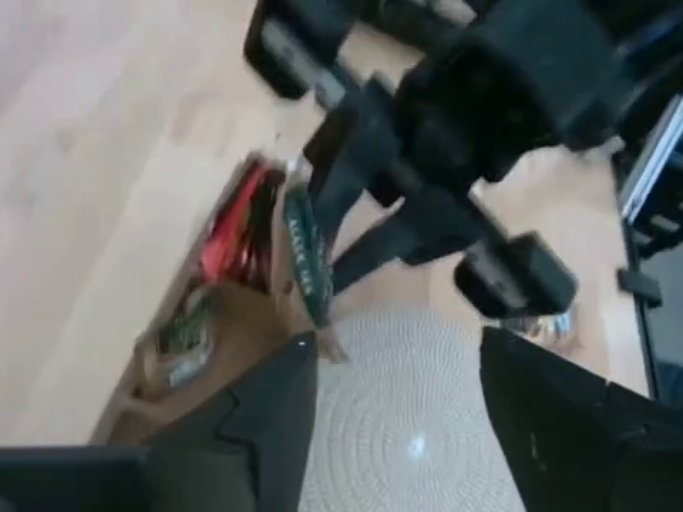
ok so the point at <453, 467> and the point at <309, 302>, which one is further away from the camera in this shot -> the point at <453, 467>
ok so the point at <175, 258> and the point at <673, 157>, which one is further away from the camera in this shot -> the point at <673, 157>
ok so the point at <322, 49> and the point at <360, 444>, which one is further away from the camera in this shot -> the point at <360, 444>
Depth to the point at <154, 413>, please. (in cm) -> 25.9 cm
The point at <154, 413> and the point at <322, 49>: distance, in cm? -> 21.0 cm
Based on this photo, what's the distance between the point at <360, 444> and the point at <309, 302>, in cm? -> 18.9 cm
